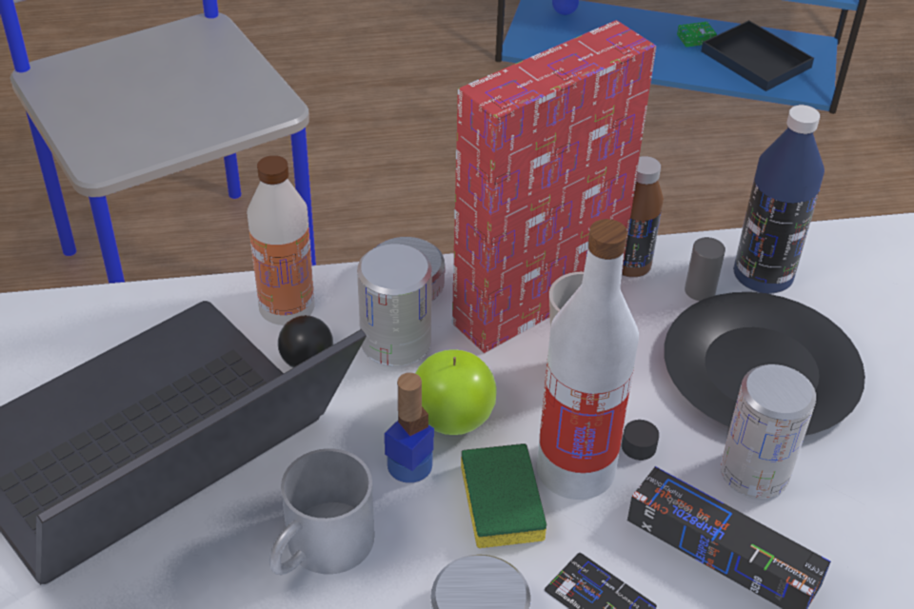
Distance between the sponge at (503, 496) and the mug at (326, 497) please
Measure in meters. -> In the real scene, the sponge at (503, 496) and the mug at (326, 497) are separated by 0.16m, point to point.
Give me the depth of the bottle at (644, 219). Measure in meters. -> The bottle at (644, 219) has a depth from the camera of 1.36m.
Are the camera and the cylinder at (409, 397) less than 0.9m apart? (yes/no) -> no
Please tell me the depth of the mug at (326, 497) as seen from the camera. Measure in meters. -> The depth at the mug at (326, 497) is 1.18m.
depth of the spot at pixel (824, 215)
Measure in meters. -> Measured from the camera, the spot at pixel (824, 215) is 2.84m away.
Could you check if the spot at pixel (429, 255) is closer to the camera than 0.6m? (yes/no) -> no
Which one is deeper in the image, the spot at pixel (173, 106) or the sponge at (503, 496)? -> Comparing how far the sponge at (503, 496) and the spot at pixel (173, 106) are from the camera, the farther is the spot at pixel (173, 106).
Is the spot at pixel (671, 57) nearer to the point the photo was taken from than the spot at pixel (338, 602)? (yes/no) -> no
